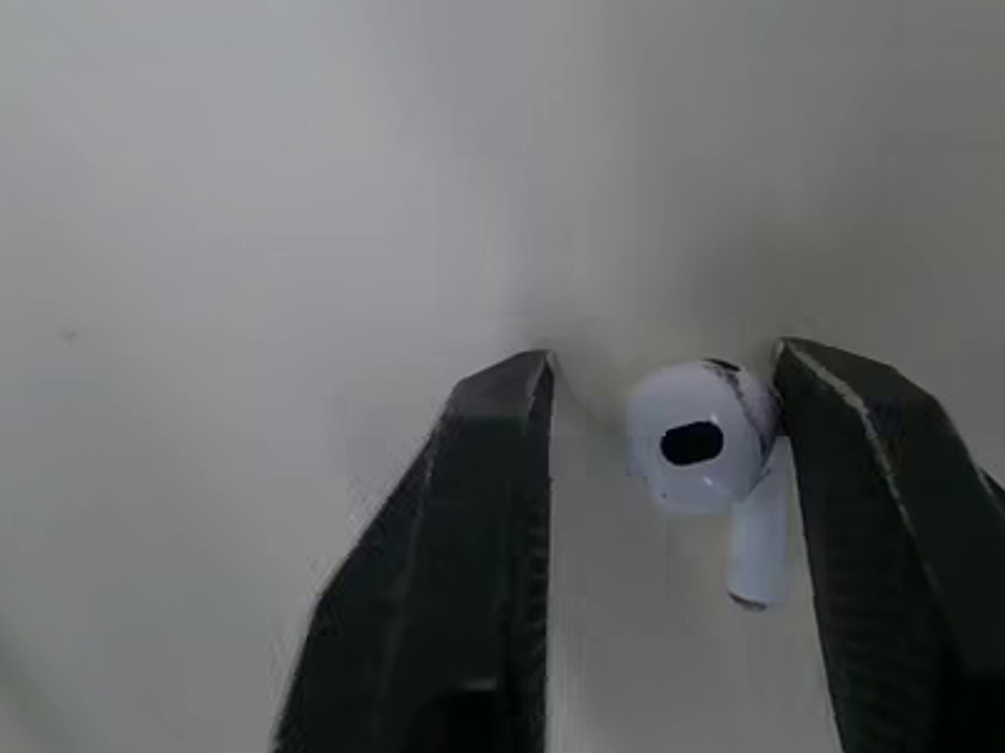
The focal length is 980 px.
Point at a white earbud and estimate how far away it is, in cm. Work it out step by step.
Pixel: (711, 452)
Endpoints: (681, 513), (778, 434)
Span in the image = sqrt((778 - 681)**2 + (513 - 434)**2) = 125 px
True span ~ 1.3 cm
Depth = focal length * true span / span in the image = 980 * 1.3 / 125 = 10.2 cm
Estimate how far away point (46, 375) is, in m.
0.115
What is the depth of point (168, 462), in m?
0.117
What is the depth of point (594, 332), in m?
0.101
